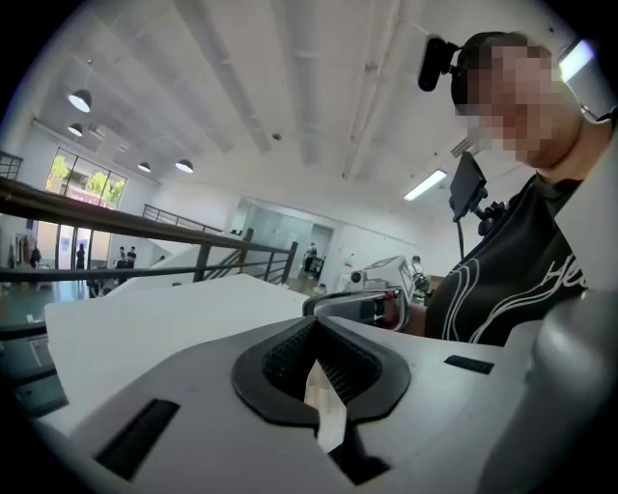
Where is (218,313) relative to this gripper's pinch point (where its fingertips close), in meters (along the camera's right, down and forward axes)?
(-0.392, 0.222, 0.397)

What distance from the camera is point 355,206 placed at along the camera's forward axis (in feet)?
13.236

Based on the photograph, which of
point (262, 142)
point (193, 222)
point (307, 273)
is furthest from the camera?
point (307, 273)

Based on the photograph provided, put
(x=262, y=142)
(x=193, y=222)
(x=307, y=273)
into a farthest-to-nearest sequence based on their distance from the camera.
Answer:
(x=307, y=273) > (x=193, y=222) > (x=262, y=142)

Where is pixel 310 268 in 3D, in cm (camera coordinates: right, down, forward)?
(-9.7, 99.4, 634.1)

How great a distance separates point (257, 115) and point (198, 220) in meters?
3.975

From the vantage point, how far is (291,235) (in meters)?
6.082

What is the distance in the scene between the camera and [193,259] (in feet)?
7.422

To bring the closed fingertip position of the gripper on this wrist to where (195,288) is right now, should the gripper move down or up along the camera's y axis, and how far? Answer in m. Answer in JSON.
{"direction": "down", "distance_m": 0.164}

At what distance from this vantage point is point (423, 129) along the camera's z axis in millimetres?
1772

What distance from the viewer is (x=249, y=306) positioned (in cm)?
67.4

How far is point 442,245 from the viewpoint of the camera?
324.1cm

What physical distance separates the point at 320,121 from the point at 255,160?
274.1 cm

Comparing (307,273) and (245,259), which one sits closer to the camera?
(245,259)

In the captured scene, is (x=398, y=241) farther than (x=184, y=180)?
No

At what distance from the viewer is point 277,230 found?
611.3 centimetres

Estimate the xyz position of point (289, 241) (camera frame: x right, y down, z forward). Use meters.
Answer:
(-0.985, -0.188, 6.064)

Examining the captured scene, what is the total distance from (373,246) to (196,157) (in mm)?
7434

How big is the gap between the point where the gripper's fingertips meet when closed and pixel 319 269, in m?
6.369

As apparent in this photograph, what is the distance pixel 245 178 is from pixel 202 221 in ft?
7.229

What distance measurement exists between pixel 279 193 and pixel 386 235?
3395 mm

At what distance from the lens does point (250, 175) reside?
14.099ft

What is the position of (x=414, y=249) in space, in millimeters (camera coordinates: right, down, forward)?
(3050, 98, 3848)

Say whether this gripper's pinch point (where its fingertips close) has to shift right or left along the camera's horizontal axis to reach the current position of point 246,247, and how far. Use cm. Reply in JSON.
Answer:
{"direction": "left", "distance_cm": 67.0}

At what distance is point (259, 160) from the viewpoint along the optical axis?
431.6 centimetres

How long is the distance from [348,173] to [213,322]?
168.37 inches

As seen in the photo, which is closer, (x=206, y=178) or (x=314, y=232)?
(x=206, y=178)
